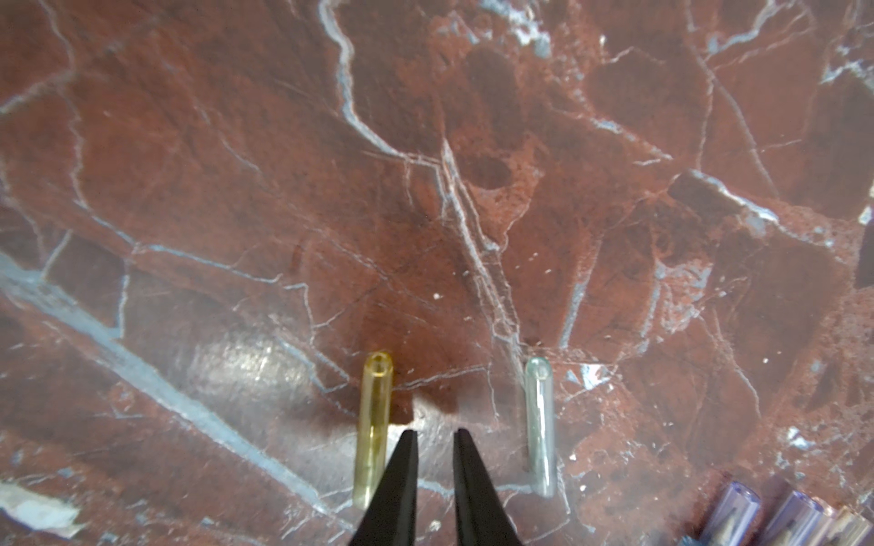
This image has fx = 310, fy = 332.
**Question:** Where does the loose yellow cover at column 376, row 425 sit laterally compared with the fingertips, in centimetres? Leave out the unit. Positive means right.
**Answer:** -1.8

